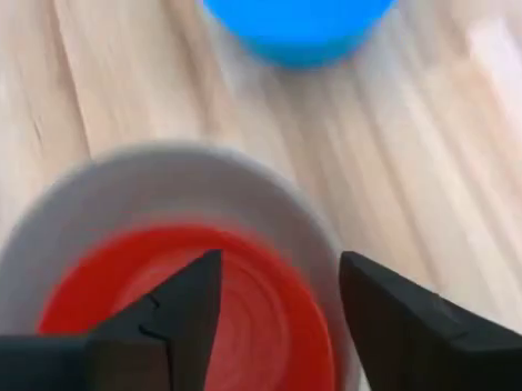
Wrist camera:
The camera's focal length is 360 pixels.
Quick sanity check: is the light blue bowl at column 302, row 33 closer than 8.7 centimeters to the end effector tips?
Nope
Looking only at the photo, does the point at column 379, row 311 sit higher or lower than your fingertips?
Lower
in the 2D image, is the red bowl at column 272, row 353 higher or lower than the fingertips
Lower
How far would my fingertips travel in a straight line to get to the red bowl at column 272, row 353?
About 90 millimeters
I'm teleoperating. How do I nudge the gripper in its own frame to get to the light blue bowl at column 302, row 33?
Right by 14 millimeters, up by 72 millimeters, forward by 117 millimeters
